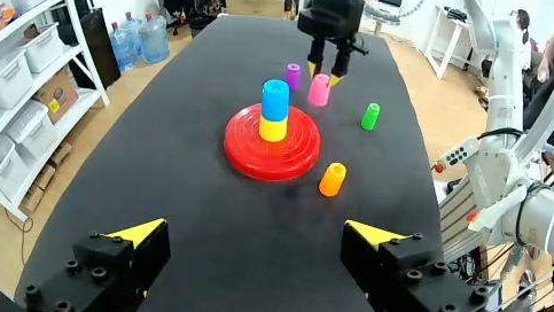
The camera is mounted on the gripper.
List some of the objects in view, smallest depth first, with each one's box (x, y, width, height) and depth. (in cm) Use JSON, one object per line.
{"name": "orange cup", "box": [319, 163, 27, 34], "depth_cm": 34.3}
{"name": "red plate", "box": [224, 103, 96, 78], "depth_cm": 38.9}
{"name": "yellow cup", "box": [259, 117, 29, 25], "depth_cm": 39.7}
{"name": "cardboard box", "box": [34, 67, 44, 57], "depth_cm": 124.1}
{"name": "white metal shelf", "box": [10, 88, 91, 120], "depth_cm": 145.2}
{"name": "blue water bottle", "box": [110, 22, 28, 49], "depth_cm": 182.9}
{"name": "blue water bottle", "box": [122, 11, 20, 44], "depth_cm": 184.6}

